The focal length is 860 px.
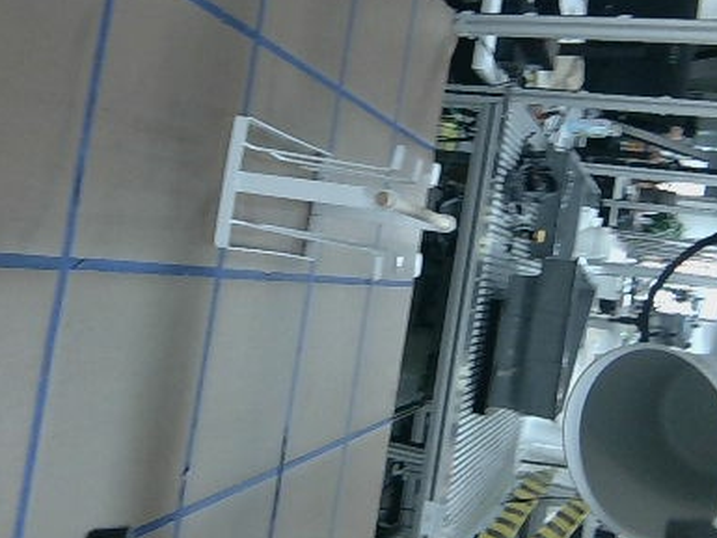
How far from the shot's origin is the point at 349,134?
3.740 feet

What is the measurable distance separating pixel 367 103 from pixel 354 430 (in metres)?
0.50

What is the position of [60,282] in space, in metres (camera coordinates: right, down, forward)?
(-0.220, 0.010, 0.633)

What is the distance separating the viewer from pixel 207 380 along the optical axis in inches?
34.28

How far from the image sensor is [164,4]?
0.70 metres

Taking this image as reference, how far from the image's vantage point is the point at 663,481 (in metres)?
0.40

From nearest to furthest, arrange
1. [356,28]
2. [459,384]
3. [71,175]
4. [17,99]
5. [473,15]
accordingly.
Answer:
1. [17,99]
2. [71,175]
3. [356,28]
4. [473,15]
5. [459,384]

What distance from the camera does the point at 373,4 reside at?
114.5 cm

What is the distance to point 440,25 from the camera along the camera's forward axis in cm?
144.8

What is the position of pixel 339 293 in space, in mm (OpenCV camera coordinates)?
(-26, 33, 1185)

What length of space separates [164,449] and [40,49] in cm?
40.1

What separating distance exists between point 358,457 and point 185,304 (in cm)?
63.7

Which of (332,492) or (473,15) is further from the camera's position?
(473,15)

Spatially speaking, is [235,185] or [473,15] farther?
[473,15]

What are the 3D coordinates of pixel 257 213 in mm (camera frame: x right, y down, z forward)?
(-108, -60, 917)

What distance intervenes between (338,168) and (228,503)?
0.43 metres

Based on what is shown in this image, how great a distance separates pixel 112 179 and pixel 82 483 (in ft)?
0.81

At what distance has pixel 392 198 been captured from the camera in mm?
775

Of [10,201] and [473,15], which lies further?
[473,15]

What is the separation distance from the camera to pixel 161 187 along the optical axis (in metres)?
0.74

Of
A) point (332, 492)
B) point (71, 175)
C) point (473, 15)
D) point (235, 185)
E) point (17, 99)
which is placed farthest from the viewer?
point (473, 15)

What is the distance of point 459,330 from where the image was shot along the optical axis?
198.5 cm

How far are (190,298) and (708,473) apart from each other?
521 millimetres
